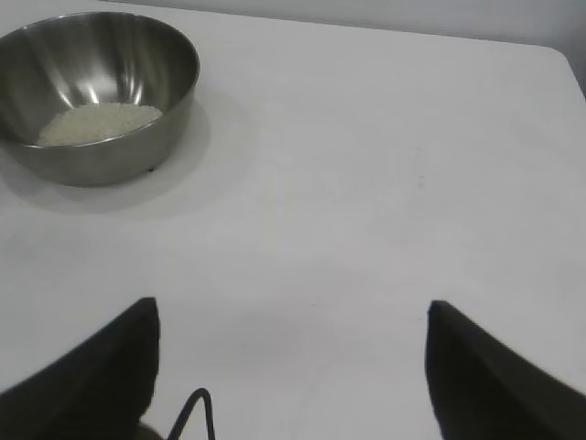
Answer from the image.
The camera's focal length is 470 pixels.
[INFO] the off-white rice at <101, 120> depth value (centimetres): 46.1
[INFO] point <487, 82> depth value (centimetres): 54.8
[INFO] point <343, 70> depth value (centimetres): 55.1
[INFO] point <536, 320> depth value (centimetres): 34.8
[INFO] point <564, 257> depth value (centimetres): 38.8
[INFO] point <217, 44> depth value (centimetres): 57.4
